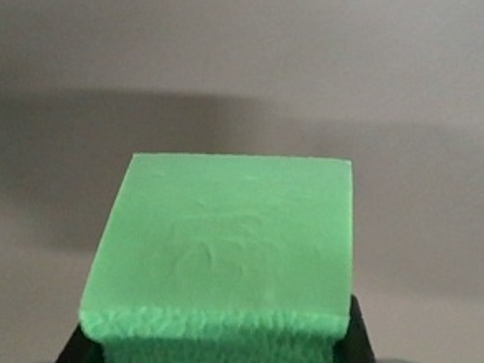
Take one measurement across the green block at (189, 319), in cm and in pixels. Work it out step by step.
Real size ≈ 5.3 cm
Edges: (82, 319), (347, 319)
Apparent size = 347 - 82 = 265 px
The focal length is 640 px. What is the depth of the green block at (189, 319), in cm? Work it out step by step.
Depth = focal length * real size / apparent size = 640 * 5.3 / 265 = 12.8 cm
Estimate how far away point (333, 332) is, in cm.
12.5
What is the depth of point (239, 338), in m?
0.13
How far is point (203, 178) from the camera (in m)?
0.16
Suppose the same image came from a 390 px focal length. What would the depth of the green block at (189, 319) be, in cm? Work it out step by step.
Depth = focal length * real size / apparent size = 390 * 5.3 / 265 = 7.8 cm
